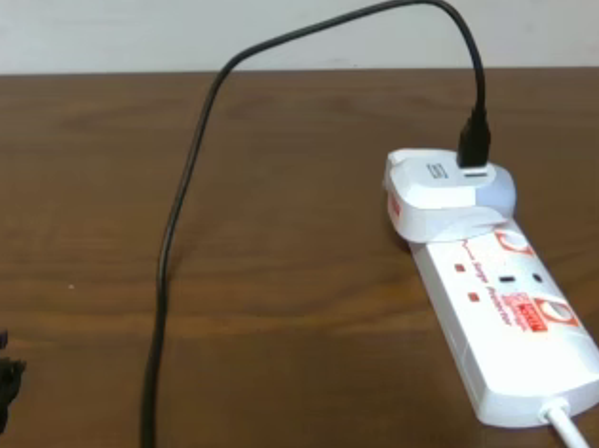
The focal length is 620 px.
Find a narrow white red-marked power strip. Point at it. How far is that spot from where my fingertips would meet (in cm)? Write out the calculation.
Where the fingertips would meet: pixel (297, 390), depth: about 9.5 cm
Narrow white red-marked power strip: pixel (525, 354), depth: about 27.9 cm
Ahead = object depth - fingertip depth = 27.9 - 9.5 = 18.4 cm
Right of the fingertips: about 10.3 cm
Down from the fingertips: about 5.2 cm
Distance = sqrt(ahead^2 + right^2 + down^2) = sqrt(18.4^2 + 10.3^2 + 5.2^2) = 21.7 cm
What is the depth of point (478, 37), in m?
0.626
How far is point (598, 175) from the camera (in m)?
0.448
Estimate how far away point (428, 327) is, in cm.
32.2
